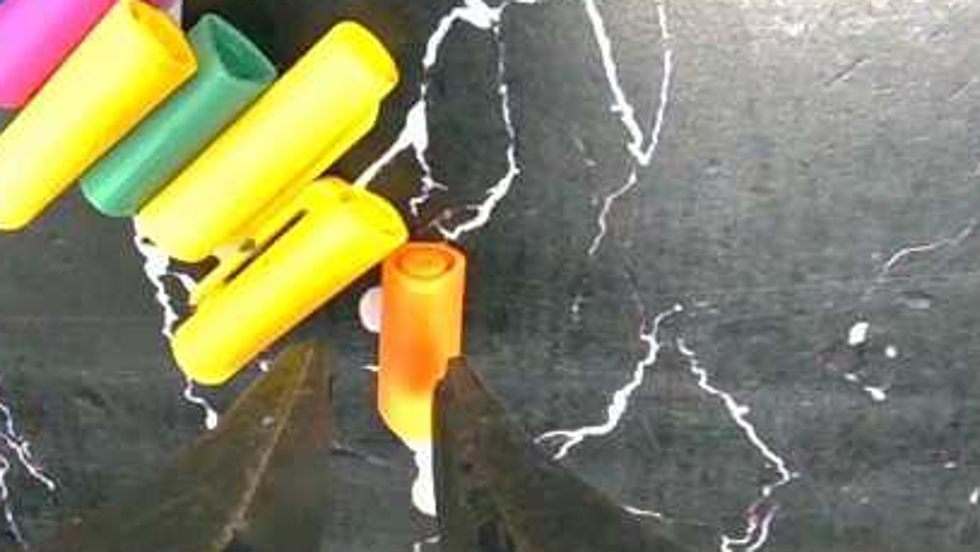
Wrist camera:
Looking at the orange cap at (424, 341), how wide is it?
1.3cm
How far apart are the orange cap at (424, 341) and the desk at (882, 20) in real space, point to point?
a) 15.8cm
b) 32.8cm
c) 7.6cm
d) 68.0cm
c
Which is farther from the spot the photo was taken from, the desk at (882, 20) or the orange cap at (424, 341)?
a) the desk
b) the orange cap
b
